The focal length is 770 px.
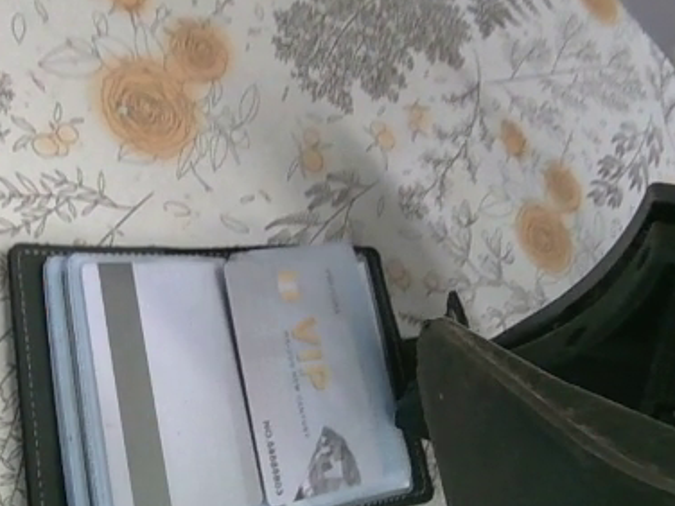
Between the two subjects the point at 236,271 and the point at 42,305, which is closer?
the point at 42,305

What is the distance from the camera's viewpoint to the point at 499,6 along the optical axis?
475mm

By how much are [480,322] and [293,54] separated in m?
0.150

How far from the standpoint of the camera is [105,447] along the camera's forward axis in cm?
23.1

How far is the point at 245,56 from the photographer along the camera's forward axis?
0.339m

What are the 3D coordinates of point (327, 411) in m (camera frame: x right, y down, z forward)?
(-0.005, 0.058, 0.288)

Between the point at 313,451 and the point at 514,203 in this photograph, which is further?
the point at 514,203

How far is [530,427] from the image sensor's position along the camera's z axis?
10.5 cm

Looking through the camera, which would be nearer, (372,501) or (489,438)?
(489,438)

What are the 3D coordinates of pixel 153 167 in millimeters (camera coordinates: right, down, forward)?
(-71, -33, 290)

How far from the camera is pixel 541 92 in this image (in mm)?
467

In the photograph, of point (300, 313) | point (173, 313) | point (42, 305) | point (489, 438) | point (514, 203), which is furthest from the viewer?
point (514, 203)

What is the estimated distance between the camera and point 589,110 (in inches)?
19.32

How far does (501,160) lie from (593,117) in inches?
3.99

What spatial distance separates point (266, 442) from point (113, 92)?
145mm

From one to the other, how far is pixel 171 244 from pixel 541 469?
203 millimetres

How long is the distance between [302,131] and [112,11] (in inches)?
3.81

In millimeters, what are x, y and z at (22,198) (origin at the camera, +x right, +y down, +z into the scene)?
(-109, -19, 253)

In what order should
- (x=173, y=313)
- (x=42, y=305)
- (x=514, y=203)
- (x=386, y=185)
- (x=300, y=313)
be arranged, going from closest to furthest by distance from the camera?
(x=42, y=305)
(x=173, y=313)
(x=300, y=313)
(x=386, y=185)
(x=514, y=203)

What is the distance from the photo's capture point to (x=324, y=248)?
0.312 metres

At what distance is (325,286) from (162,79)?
107 millimetres

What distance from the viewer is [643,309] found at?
0.242 metres

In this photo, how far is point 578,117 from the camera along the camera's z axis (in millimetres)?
482
